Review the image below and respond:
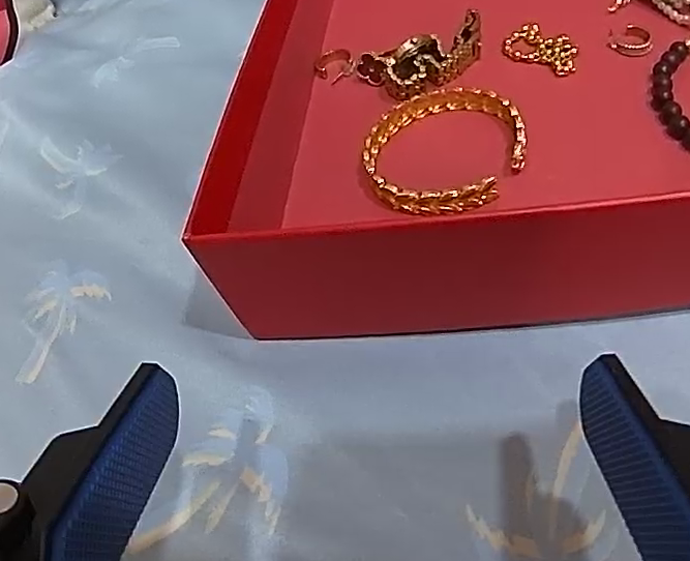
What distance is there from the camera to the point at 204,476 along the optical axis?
0.164m

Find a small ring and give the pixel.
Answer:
(631, 41)

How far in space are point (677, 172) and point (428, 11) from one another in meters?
0.147

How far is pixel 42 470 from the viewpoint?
0.269 ft

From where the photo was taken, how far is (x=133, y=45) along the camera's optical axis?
32.4cm

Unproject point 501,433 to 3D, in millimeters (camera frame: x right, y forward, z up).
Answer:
(39, 156, -40)

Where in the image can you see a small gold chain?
(543, 50)

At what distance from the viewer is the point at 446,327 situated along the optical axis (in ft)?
0.575

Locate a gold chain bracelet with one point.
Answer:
(443, 153)

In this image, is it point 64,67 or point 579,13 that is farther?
point 64,67

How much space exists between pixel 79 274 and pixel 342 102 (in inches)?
4.97

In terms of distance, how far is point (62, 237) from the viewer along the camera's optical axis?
245 mm

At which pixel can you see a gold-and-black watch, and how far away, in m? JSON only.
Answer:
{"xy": [422, 60], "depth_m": 0.237}

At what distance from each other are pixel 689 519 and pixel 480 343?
0.106 metres

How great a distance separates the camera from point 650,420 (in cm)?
8.9

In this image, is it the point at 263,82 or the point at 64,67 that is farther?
the point at 64,67

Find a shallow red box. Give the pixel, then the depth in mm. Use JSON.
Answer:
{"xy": [613, 257], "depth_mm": 144}

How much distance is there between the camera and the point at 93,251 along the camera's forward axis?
235mm

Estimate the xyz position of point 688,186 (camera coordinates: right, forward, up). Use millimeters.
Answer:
(112, 184, 28)

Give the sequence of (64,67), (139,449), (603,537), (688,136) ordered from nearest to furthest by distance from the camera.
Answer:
(139,449) → (603,537) → (688,136) → (64,67)

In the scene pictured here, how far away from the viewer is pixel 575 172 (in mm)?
201

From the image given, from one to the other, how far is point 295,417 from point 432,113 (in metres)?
0.128
